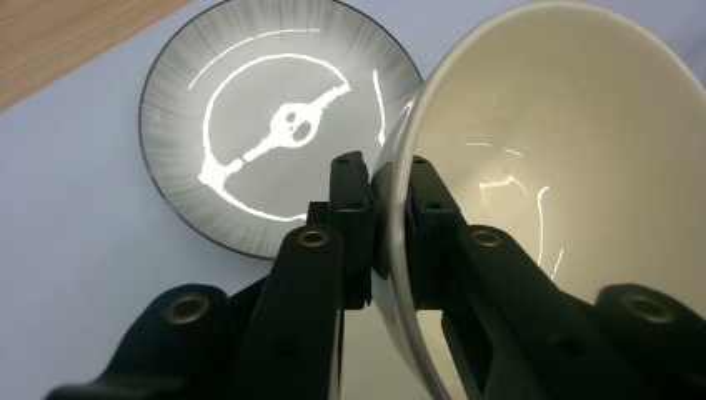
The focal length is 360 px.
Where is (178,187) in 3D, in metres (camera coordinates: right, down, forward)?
(-0.105, -0.008, 0.218)

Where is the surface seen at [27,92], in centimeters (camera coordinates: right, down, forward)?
(-23.0, -7.6, 25.3)

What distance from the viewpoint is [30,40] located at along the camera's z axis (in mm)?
261

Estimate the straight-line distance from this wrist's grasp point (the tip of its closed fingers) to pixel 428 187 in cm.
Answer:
2.2

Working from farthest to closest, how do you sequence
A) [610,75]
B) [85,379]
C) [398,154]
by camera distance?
[85,379] > [610,75] > [398,154]

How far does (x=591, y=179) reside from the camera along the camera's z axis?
0.152 meters

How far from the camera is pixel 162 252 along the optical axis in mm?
228

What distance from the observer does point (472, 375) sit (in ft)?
0.222

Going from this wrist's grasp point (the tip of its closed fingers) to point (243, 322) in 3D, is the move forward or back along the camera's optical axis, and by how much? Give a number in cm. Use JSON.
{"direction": "back", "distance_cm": 4.1}

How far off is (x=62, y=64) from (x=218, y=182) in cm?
15.5

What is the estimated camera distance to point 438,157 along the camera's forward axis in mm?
146

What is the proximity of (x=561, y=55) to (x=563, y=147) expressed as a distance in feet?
0.139

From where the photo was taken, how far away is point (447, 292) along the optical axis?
82 millimetres

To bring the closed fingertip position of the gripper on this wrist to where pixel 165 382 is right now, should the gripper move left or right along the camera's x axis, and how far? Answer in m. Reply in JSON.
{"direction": "left", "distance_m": 0.029}

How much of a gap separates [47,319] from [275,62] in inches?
8.40

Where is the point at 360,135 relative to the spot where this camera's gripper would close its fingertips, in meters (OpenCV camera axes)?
(0.000, -0.041, 0.148)

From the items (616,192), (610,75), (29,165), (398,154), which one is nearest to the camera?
(398,154)

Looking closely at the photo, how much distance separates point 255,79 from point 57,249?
164mm

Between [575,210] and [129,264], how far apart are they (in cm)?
24.8

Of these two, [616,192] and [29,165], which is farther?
[29,165]

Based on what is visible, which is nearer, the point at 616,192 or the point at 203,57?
the point at 616,192

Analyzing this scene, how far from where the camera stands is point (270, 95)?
0.835ft

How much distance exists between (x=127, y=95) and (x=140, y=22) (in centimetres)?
7.3

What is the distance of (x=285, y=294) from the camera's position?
0.200 feet

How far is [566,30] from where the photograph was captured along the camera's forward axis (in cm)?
11.4

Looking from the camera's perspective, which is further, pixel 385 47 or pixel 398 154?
pixel 385 47

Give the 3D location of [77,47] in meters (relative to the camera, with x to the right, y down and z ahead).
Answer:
(-0.204, -0.113, 0.265)
